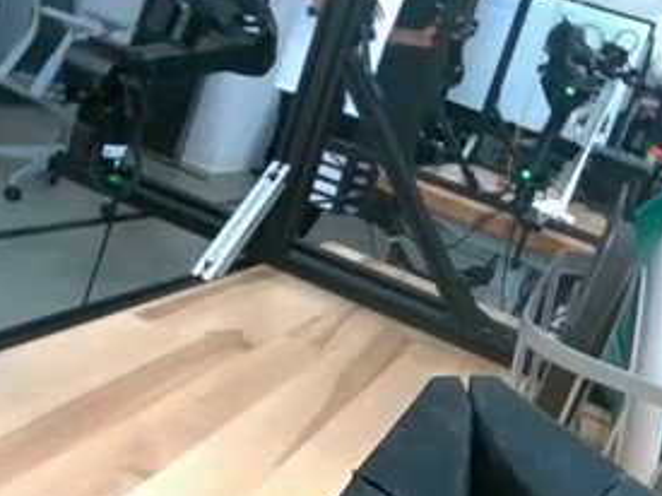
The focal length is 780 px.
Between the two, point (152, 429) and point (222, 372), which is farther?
point (222, 372)

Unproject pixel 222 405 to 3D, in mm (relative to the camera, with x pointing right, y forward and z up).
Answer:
(-70, 521, -104)

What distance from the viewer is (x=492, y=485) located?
8.2cm

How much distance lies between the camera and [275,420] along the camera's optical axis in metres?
0.520

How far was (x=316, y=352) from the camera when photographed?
65.7cm

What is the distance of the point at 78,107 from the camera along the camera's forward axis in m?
0.910

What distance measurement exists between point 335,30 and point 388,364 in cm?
33.1

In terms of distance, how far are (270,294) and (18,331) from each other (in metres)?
0.267

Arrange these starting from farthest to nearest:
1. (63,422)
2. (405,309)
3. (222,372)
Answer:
(405,309), (222,372), (63,422)

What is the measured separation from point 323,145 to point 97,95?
262mm

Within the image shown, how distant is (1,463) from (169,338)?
209 millimetres

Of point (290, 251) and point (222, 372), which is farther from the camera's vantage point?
point (290, 251)

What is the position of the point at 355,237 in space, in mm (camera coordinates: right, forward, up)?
(31, 923, 12)

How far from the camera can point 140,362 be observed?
546mm

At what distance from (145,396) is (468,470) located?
450 millimetres

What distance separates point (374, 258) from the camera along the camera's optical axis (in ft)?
3.013

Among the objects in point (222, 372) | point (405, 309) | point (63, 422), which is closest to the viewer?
point (63, 422)

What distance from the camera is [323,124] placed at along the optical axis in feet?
2.631

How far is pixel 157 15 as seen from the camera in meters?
0.904

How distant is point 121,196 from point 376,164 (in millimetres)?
291

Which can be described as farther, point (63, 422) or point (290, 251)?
point (290, 251)

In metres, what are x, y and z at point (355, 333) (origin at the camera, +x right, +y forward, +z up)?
(0.024, 0.731, -0.080)

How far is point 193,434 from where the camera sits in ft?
1.558
